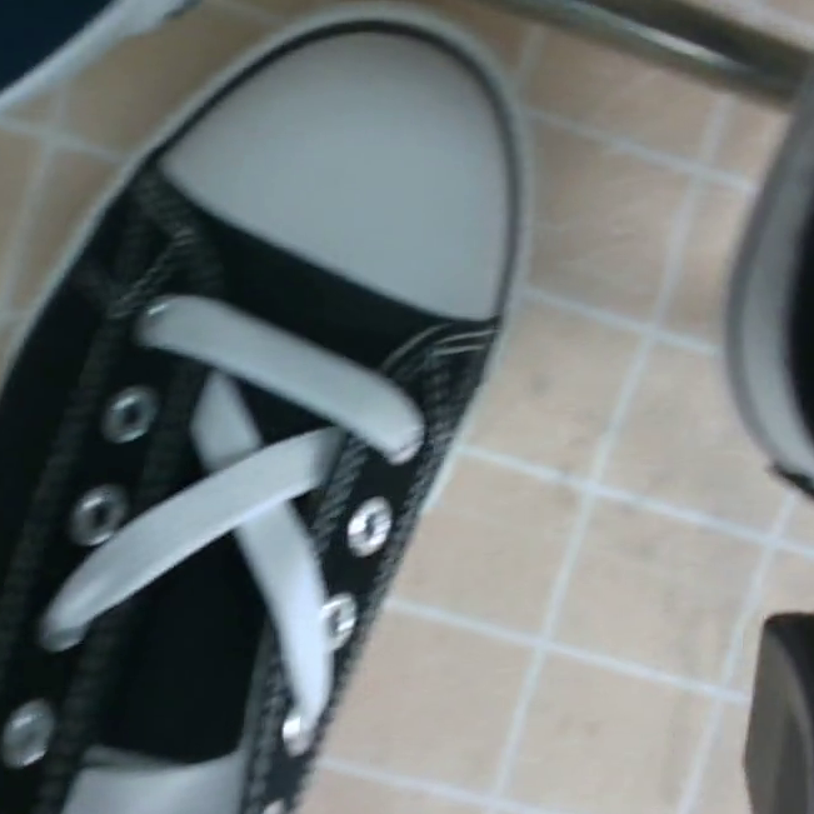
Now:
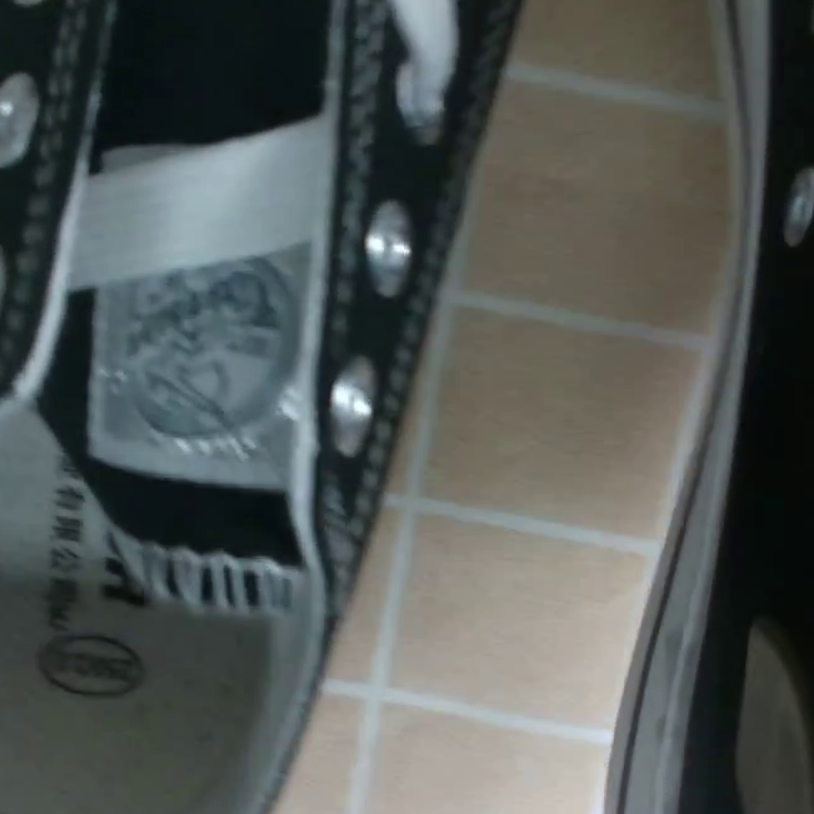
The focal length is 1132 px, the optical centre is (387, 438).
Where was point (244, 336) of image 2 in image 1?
out of view
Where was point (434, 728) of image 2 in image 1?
out of view
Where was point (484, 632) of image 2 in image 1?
out of view
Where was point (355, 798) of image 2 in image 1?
out of view
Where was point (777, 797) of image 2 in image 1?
on the gripper
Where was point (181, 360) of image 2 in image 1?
out of view
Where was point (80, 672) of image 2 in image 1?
out of view
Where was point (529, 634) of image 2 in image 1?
out of view
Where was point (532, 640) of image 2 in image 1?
out of view
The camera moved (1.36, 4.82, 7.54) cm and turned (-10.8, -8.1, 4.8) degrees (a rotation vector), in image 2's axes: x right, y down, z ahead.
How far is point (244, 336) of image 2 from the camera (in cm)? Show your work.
Match in image 1: out of view, so can't triangulate
Estimated depth ~ 12.0 cm
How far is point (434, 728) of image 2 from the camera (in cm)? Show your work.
Match in image 1: out of view, so can't triangulate
Estimated depth ~ 22.4 cm
